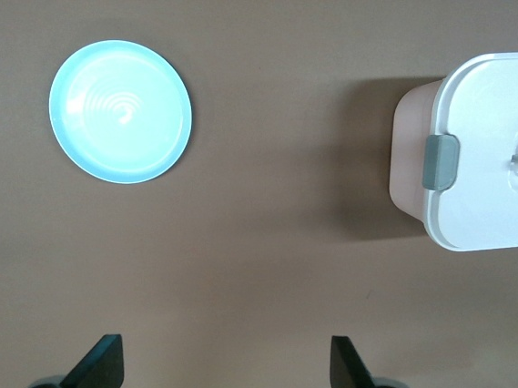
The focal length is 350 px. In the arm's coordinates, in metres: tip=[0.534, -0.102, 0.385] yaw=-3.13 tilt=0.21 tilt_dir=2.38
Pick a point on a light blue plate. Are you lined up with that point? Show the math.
Light blue plate: pixel (121, 107)
Spot straight below the gripper: (202, 204)
Offset right in the image ≈ -0.104 m
Offset up in the image ≈ 0.143 m
Image right, in the arm's axes = (cos(yaw), sin(yaw)) = (cos(-3.13), sin(-3.13)) = (-1.000, -0.012)
Image up, in the arm's axes = (-sin(yaw), cos(yaw)) = (0.012, -1.000)
Move = offset right × image right + offset up × image up = -0.104 × (-1.000, -0.012) + 0.143 × (0.012, -1.000) = (0.106, -0.142) m
Goal = tip + move = (0.534, -0.102) + (0.106, -0.142) = (0.640, -0.244) m
Length of the move = √(0.106² + (-0.142)²) = 0.177 m
Lined up (within 0.02 m)? 0.177 ≥ 0.02, so no
